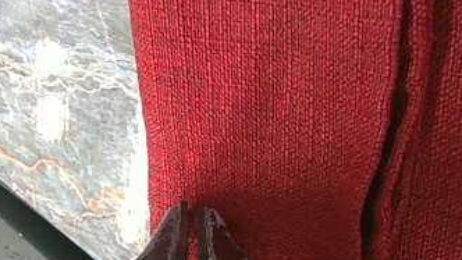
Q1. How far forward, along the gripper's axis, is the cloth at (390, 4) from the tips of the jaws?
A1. The forward offset of the cloth from the gripper's fingertips along the gripper's pointing direction is 1.0 centimeters.

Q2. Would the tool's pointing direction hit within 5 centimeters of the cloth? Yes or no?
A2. No

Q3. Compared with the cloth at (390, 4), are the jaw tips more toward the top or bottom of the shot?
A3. The jaw tips are nearer the bottom of the shot than the cloth at (390, 4).

